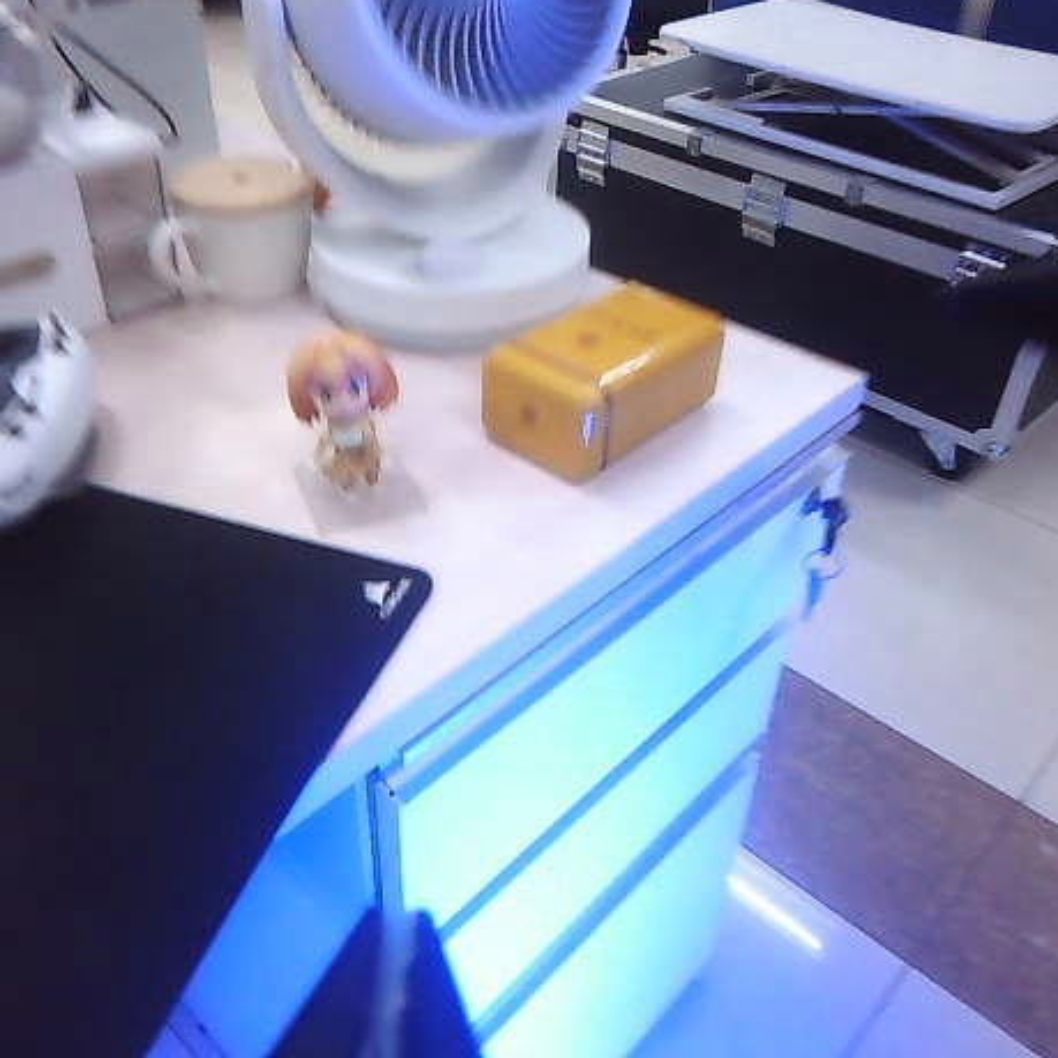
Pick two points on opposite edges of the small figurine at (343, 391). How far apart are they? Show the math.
Physical size: about 7.5 cm
Endpoints: (318, 338), (380, 467)
Apparent size = sqrt((380 - 318)^2 + (467 - 338)^2) = 143 px
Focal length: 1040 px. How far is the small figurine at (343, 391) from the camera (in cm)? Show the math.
Distance = focal length * physical size / apparent size = 1040 * 7.5 / 143 = 54.5 cm
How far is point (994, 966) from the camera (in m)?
1.152
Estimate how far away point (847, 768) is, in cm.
136.3
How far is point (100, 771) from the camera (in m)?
0.426
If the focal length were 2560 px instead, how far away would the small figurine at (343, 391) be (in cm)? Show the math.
Distance = focal length * physical size / apparent size = 2560 * 7.5 / 143 = 134.3 cm
